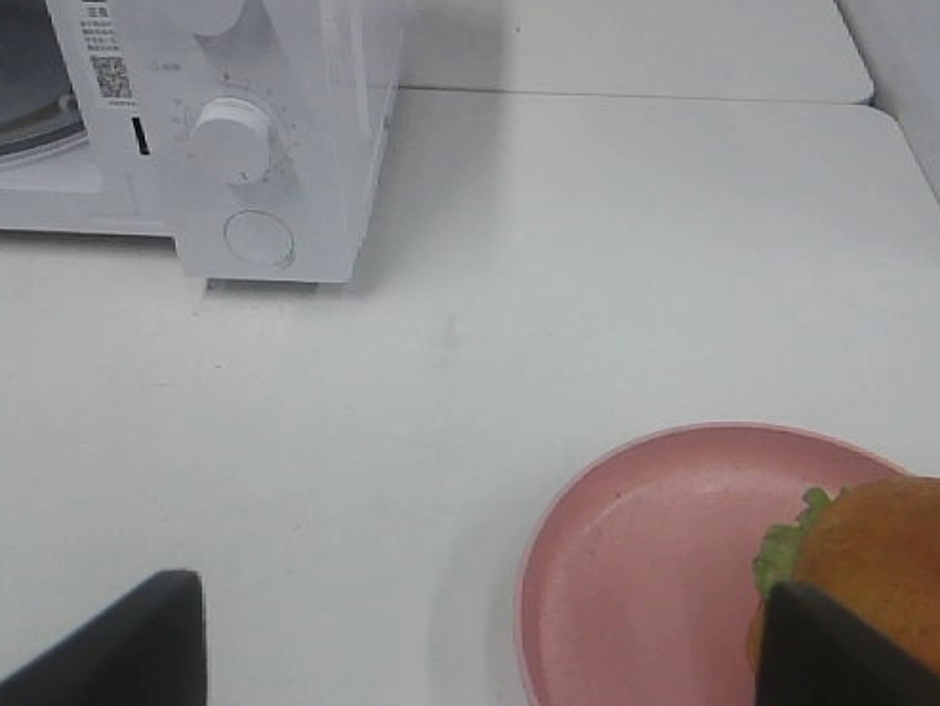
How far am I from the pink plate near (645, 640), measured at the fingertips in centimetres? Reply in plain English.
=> It's 27.0 cm.
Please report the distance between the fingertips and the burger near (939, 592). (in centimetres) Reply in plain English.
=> It's 19.0 cm.
